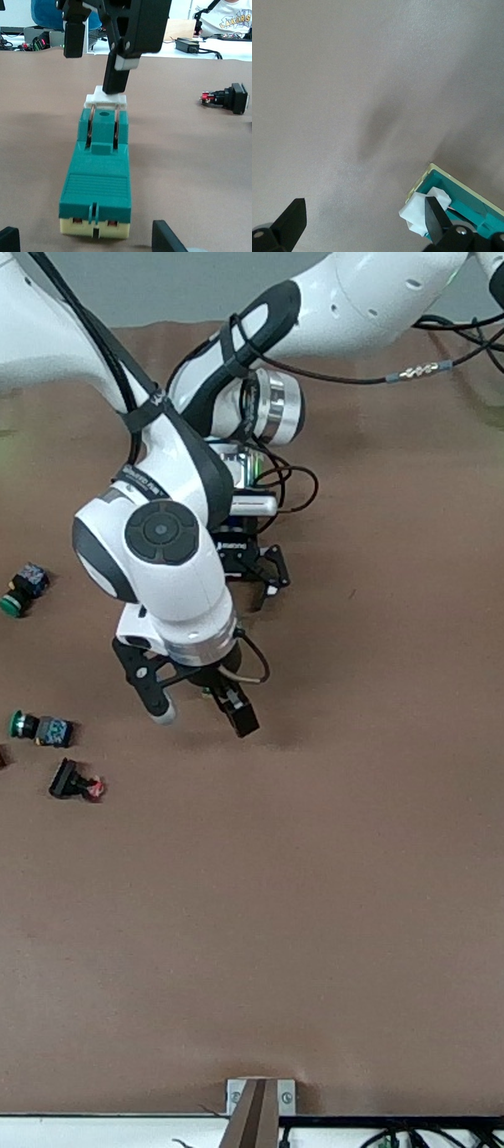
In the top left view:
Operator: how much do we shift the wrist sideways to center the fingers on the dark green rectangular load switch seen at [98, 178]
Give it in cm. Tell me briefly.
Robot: Roughly 0.9 cm right.
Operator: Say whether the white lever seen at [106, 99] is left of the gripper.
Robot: No
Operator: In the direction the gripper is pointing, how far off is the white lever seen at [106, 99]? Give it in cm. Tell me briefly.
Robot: Approximately 6.5 cm.
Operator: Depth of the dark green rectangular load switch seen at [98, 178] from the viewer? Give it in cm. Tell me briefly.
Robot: 15.1 cm.
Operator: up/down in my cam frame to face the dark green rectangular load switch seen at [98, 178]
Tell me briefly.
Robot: Up, in the camera frame.
